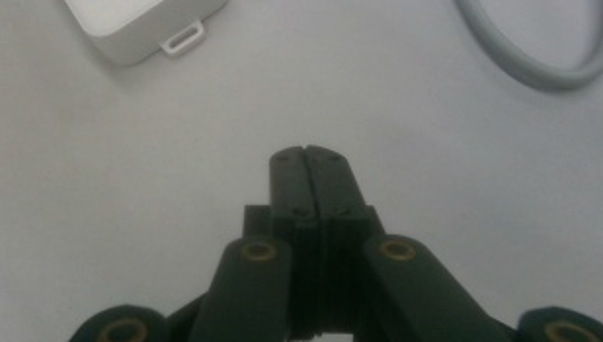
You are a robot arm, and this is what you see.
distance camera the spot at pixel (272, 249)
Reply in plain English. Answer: Seen from the camera, the spot at pixel (272, 249) lies at a depth of 7.3 cm.
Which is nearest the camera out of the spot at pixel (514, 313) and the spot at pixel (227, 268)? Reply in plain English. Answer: Of the spot at pixel (514, 313) and the spot at pixel (227, 268), the one in front from the camera's view is the spot at pixel (227, 268).
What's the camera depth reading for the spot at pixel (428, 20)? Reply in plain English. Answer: The range from the camera to the spot at pixel (428, 20) is 19.8 cm.
